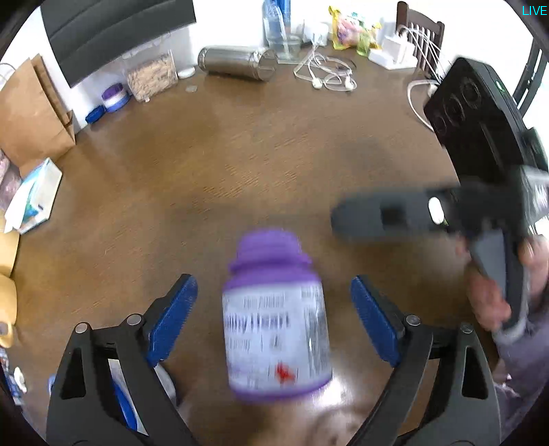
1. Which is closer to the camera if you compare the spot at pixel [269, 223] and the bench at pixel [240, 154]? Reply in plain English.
The spot at pixel [269, 223], by the look of it.
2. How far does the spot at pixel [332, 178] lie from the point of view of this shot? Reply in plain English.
Depth: 20.9 cm.
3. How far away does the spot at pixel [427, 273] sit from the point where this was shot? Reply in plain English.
The camera is 15.9 cm from the spot at pixel [427, 273].
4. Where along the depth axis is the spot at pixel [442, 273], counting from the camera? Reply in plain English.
The depth is 15.7 cm.
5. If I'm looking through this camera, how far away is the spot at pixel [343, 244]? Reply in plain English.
The depth is 17.6 cm.
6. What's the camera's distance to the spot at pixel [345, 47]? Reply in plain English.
The spot at pixel [345, 47] sits about 43.1 cm away.
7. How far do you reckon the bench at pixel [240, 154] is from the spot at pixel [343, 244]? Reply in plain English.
14.4 cm or so.
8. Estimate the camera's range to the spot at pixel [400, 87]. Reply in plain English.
About 32.9 cm.
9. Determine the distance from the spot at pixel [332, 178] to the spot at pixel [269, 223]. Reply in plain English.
approx 8.1 cm
